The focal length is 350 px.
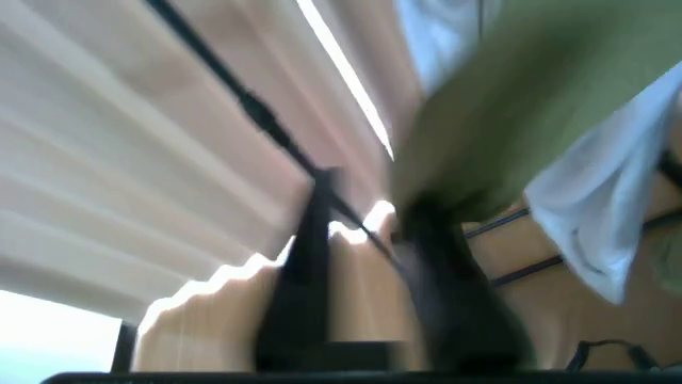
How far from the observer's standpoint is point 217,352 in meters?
1.299

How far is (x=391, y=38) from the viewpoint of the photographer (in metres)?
0.712

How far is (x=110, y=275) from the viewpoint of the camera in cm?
107.9

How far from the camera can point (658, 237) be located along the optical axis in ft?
2.874

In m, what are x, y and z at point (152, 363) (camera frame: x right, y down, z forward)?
(-0.757, 0.711, 1.406)

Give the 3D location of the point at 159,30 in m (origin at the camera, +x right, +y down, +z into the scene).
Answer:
(-0.290, -0.260, 0.562)

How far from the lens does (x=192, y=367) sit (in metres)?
1.323

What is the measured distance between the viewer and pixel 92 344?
4.182ft

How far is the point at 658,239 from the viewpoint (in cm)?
87.2

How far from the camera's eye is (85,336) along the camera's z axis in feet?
4.144

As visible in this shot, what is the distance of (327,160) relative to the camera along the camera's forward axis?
91.4 cm

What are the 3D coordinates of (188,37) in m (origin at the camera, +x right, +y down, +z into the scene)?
(-0.154, -0.157, 0.356)
